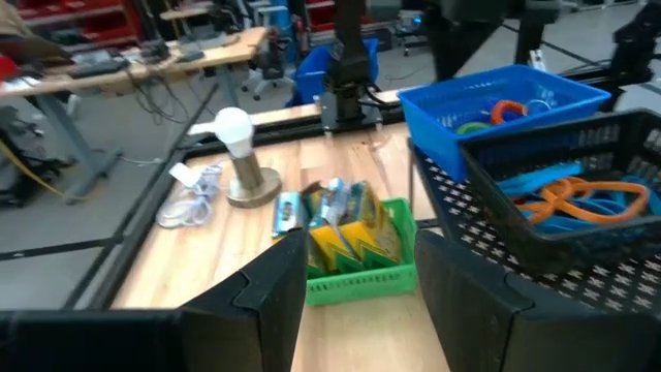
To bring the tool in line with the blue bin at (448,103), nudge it right.
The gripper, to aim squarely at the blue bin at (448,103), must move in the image up.
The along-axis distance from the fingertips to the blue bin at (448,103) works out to 13.0 inches.
